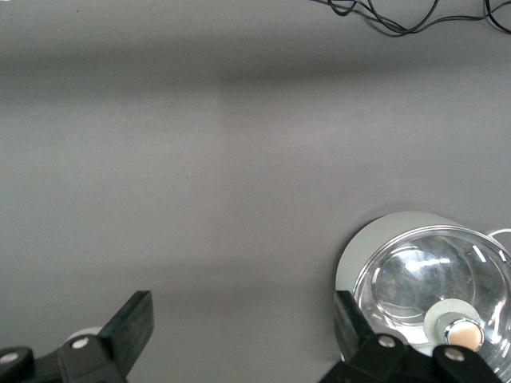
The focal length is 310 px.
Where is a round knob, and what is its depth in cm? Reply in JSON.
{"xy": [458, 330], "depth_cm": 35.6}
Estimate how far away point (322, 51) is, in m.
0.538
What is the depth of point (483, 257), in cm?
45.6
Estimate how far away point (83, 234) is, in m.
0.594
